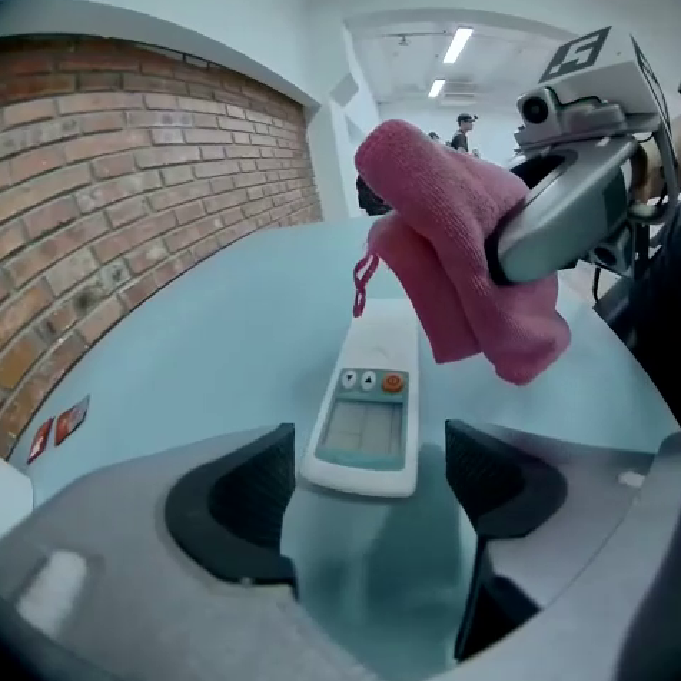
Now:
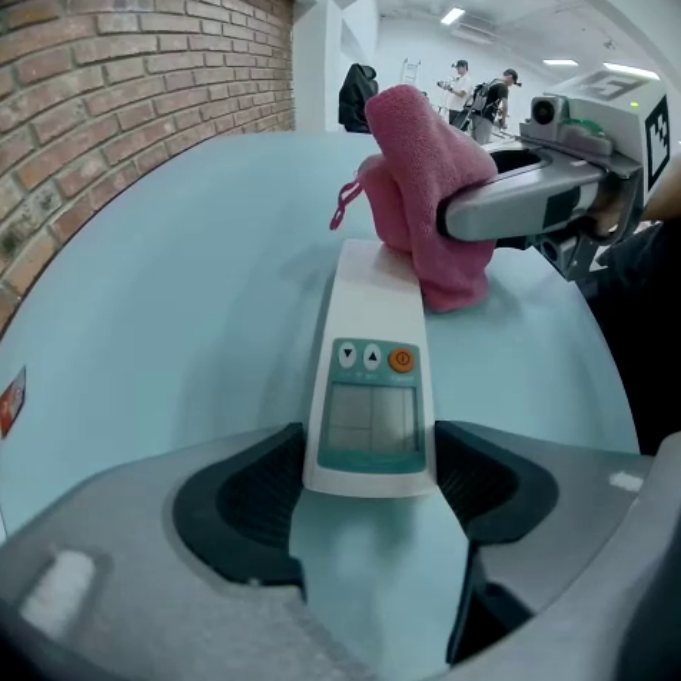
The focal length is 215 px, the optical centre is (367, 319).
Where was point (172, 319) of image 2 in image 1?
[224, 364]
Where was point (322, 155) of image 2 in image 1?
[342, 238]
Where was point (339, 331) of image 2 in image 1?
[346, 363]
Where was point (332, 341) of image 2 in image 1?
[340, 370]
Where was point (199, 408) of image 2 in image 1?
[237, 423]
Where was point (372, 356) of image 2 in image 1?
[368, 380]
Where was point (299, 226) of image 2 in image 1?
[323, 295]
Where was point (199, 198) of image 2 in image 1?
[246, 280]
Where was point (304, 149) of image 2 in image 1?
[328, 236]
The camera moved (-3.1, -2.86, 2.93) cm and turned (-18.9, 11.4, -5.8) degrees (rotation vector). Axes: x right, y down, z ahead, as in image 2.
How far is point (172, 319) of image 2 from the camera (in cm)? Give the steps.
In image 1: (224, 364)
Lens distortion: too large to triangulate
Depth ≈ 12.4 cm
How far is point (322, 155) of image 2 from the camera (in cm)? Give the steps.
In image 1: (342, 238)
Lens distortion: too large to triangulate
Depth ≈ 33.3 cm
